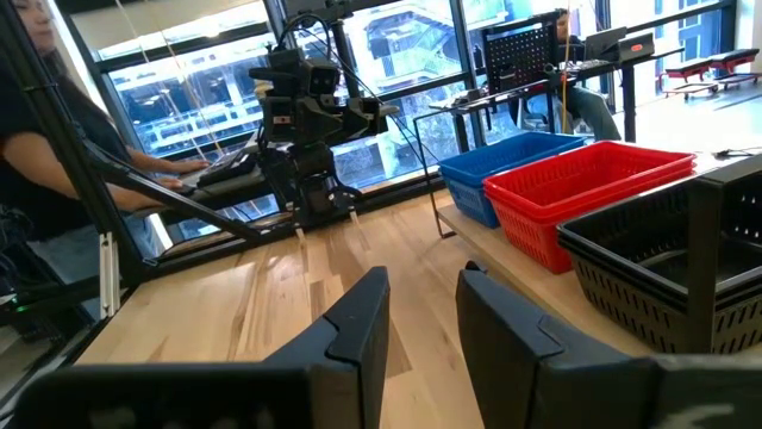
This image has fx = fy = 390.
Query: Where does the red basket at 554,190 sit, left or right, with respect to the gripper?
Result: Right.
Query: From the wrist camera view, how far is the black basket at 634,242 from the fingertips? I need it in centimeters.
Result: 26.3 centimeters.
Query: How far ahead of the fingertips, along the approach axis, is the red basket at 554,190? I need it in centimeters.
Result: 32.8 centimeters.
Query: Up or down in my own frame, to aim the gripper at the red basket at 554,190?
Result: Down.
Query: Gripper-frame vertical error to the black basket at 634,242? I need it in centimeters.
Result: 6.9 centimeters down.
